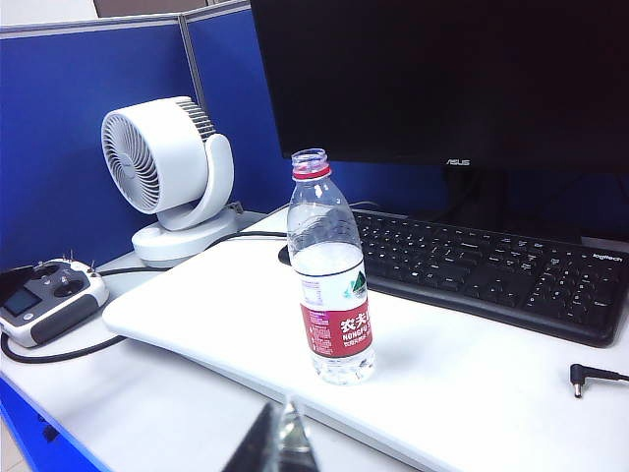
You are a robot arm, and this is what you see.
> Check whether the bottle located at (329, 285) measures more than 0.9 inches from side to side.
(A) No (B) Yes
B
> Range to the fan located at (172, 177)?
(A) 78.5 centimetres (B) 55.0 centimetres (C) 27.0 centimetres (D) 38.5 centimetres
A
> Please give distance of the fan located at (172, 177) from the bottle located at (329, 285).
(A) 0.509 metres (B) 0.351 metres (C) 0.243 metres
A
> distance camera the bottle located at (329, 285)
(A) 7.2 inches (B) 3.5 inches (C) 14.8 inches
C
